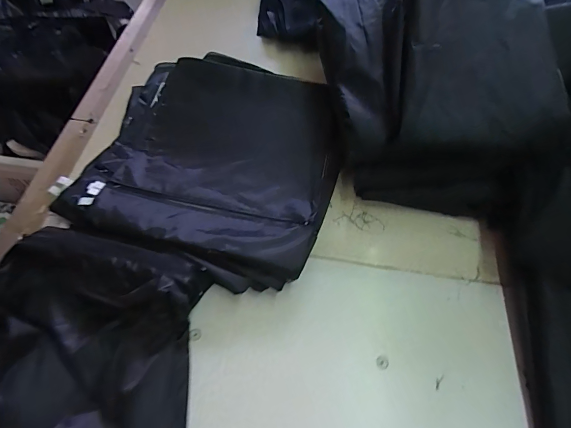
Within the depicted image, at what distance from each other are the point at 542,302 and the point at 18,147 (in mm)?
1232

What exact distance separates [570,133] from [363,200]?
0.819ft

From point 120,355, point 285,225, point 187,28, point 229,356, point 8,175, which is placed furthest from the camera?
point 8,175

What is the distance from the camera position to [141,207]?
1.458 ft

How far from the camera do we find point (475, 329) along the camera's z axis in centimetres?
41.6

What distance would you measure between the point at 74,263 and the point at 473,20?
584 mm

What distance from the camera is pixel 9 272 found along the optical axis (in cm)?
38.0

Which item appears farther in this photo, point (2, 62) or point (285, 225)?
point (2, 62)

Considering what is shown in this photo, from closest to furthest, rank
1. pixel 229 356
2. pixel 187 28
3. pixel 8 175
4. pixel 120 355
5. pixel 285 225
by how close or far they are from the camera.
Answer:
pixel 120 355 < pixel 229 356 < pixel 285 225 < pixel 187 28 < pixel 8 175

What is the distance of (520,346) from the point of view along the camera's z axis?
406 mm

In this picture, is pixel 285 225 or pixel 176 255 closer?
pixel 176 255

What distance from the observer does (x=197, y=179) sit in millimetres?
490

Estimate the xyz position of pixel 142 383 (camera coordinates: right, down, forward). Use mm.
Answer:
(-144, 170, 347)

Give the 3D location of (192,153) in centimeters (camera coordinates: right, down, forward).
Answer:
(-13.9, -9.0, 51.7)

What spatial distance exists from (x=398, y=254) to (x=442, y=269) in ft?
0.193

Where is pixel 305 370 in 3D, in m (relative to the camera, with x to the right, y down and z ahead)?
(0.024, 0.181, 0.398)

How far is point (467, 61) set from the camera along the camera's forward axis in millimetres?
440

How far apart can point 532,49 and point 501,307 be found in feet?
1.094

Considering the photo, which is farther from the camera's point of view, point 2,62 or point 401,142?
point 2,62

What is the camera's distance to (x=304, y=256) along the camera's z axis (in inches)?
16.56

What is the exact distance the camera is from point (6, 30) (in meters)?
1.082

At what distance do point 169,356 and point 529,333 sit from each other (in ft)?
1.337

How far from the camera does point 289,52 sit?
2.131ft
